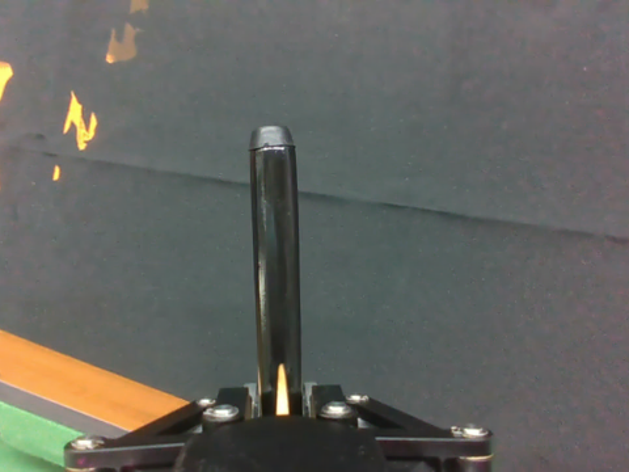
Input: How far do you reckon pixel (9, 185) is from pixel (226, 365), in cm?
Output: 17.8
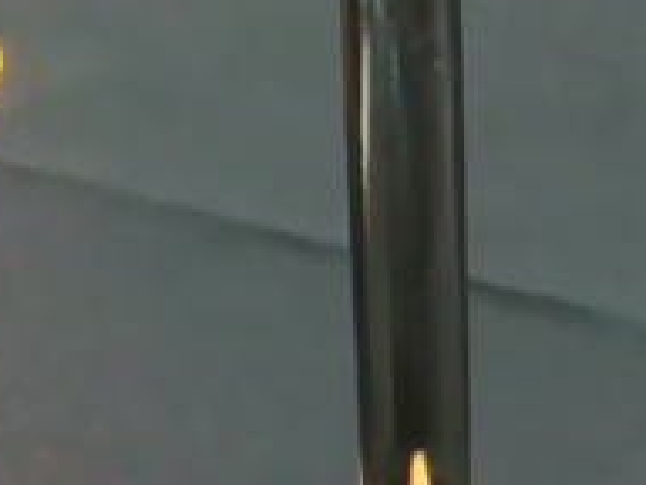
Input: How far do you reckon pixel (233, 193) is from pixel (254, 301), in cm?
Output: 2.6
